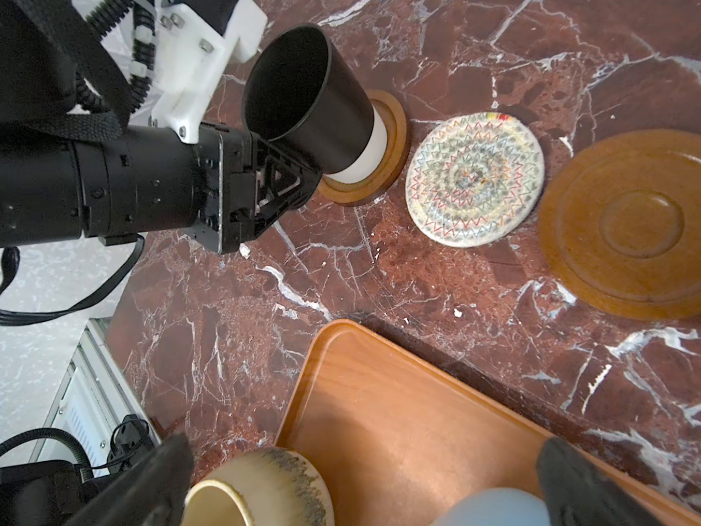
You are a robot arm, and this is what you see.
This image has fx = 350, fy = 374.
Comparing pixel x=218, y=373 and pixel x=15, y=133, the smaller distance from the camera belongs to pixel x=15, y=133.
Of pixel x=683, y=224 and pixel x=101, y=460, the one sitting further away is pixel x=101, y=460.
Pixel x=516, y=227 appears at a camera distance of 25.1 cm.
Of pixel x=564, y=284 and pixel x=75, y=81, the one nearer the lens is pixel x=75, y=81.
